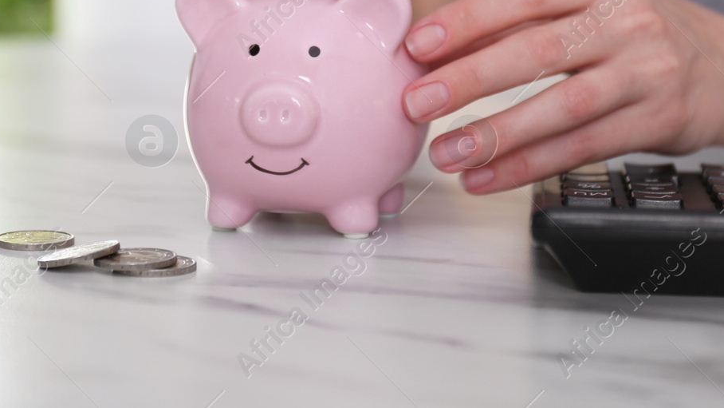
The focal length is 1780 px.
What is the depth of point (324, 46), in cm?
60.8
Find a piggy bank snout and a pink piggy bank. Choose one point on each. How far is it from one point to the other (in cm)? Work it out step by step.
Piggy bank snout: pixel (279, 114), depth ~ 59.6 cm
Pink piggy bank: pixel (301, 99), depth ~ 59.6 cm
Difference in the image plane ~ 0.9 cm
Depth difference = 59.6 - 59.6 = 0.0 cm
Total distance = sqrt(difference in the image plane**2 + depth difference**2) = sqrt(0.9**2 + 0.0**2) = 0.9 cm
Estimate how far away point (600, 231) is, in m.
0.528
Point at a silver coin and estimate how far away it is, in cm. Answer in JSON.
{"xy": [79, 254], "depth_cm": 54.8}
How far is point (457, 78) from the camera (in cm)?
60.2
